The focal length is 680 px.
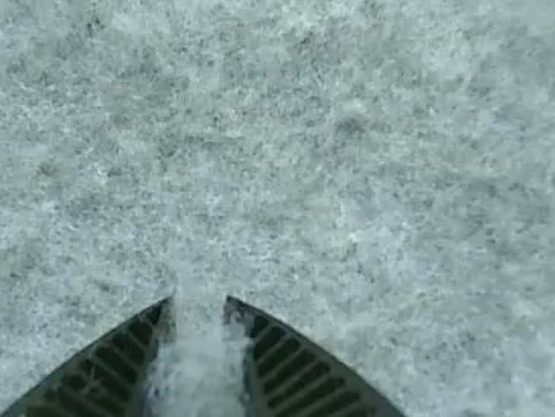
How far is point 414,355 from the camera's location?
12.8 cm

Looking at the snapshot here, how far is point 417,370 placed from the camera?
0.128 m

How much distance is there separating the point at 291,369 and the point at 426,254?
3.7cm

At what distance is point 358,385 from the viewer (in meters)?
0.101

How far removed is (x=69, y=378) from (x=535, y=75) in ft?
0.324

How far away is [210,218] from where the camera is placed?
0.429 feet

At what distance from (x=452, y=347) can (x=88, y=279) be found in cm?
6.9

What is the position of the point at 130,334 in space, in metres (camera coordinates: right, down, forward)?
(-0.025, 0.022, 0.116)

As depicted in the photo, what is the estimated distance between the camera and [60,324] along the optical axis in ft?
0.425

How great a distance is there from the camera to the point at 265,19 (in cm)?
13.4

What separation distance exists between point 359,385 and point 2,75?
0.091 metres

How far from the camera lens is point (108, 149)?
0.132 metres

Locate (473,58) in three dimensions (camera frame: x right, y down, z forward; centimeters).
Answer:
(3.6, -2.8, 13.3)

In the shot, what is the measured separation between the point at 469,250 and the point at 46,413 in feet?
0.260

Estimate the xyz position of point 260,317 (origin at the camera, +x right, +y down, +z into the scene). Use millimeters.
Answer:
(-3, 20, 123)

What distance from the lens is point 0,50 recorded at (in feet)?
0.438

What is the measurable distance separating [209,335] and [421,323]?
4.0 cm

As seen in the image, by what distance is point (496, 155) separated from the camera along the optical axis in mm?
131
